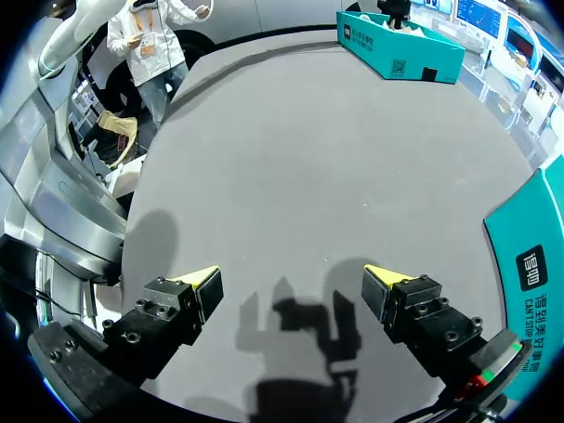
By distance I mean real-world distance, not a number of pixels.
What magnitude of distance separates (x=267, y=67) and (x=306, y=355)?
662mm

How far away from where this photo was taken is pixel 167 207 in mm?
298

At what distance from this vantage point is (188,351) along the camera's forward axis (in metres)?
0.191

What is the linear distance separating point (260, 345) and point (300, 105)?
40.5cm

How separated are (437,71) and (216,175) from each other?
62.8cm

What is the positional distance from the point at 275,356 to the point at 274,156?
27.9cm

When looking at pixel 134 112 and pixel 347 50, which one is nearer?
pixel 347 50

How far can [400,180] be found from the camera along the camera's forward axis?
24.4 cm

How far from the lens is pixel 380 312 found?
84mm

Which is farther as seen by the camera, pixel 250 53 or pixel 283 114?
pixel 250 53

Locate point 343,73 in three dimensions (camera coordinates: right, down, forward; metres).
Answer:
(0.153, -0.349, 0.395)

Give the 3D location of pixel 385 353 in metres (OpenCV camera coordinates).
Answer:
(0.111, 0.163, 0.155)

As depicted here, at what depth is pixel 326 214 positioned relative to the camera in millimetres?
245

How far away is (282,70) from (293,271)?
1.689 ft

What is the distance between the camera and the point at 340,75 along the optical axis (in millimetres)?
391

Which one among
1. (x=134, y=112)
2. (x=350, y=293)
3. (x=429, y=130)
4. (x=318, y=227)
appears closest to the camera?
(x=350, y=293)

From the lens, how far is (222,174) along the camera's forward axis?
305mm

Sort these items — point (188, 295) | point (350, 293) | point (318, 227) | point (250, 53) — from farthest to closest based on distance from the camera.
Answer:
1. point (250, 53)
2. point (318, 227)
3. point (350, 293)
4. point (188, 295)

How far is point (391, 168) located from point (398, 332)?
0.249 metres

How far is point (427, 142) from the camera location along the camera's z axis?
262mm

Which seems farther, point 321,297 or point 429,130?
point 429,130

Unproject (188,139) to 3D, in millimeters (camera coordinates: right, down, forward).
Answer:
(-204, -150, 370)

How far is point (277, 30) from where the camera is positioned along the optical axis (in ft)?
5.512
